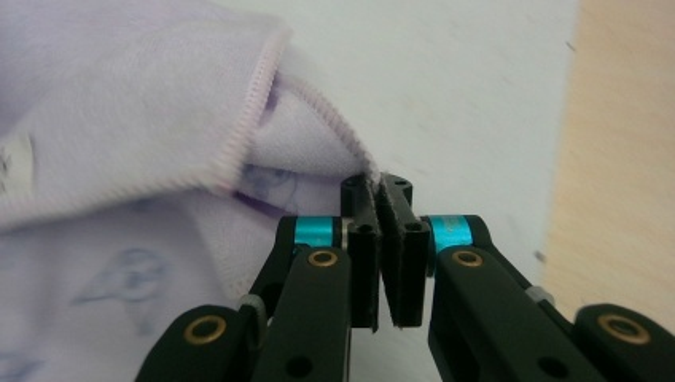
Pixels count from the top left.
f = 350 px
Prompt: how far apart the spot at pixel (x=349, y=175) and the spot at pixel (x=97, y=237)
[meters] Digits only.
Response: 0.088

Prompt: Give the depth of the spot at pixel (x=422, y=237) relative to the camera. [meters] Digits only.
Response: 0.077

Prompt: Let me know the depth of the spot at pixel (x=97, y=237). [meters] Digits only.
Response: 0.116

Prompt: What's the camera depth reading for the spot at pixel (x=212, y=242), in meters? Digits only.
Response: 0.115

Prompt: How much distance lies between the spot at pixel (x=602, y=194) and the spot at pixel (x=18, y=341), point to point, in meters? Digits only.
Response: 0.239

